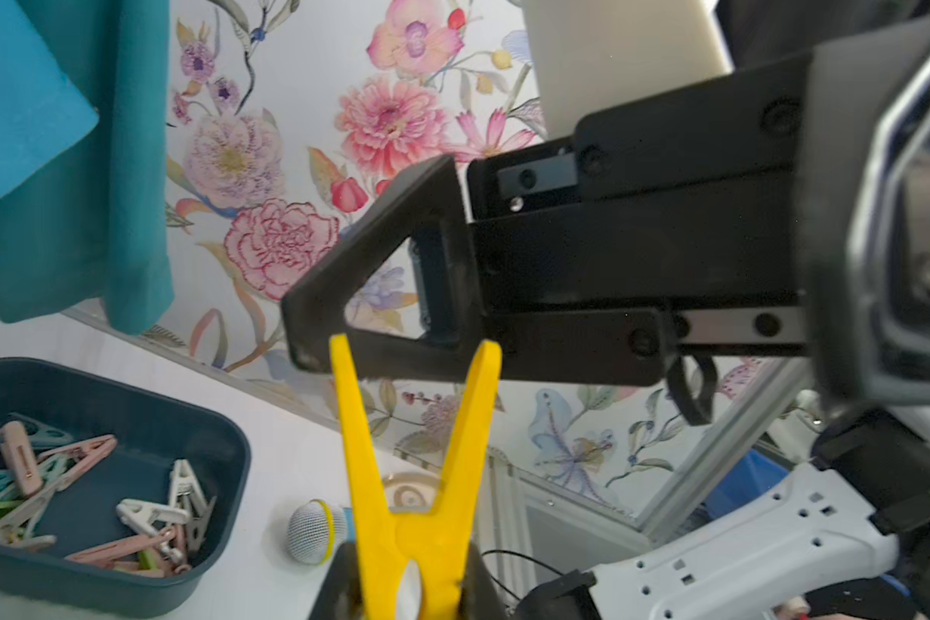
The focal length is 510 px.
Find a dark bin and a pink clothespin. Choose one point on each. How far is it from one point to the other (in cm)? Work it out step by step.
Dark bin: pixel (164, 429), depth ≈ 48.6 cm
Pink clothespin: pixel (13, 438), depth ≈ 40.6 cm
Difference in the image plane ≈ 8.3 cm
Depth difference = 48.6 - 40.6 = 8.0 cm
Straight-line distance = √(difference in the image plane² + depth difference²) = √(8.3² + 8.0²) = 11.5 cm
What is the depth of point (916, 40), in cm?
8.3
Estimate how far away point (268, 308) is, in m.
0.662
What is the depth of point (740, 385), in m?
0.663
